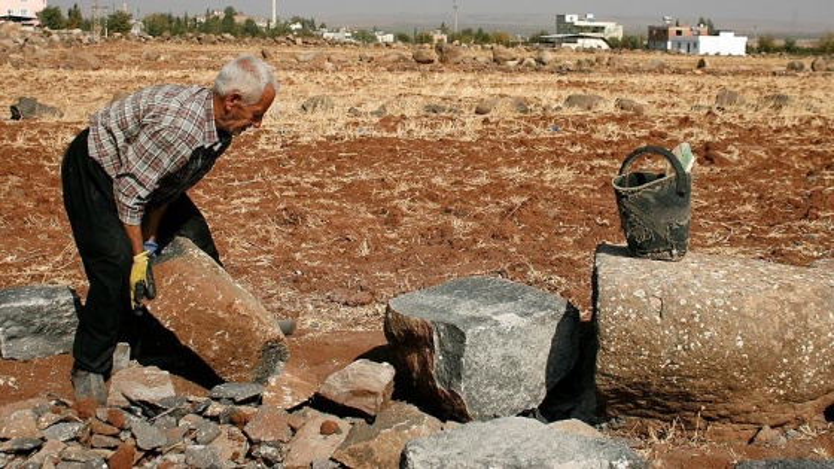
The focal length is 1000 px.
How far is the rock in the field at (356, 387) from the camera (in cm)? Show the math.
Endpoints: (325, 379), (390, 401)
Real size ~ 31.9 cm
Size in the image = sqrt((390 - 325)**2 + (401 - 379)**2) = 69 px
Distance = focal length * real size / size in the image = 1000 * 31.9 / 69 = 462.3 cm
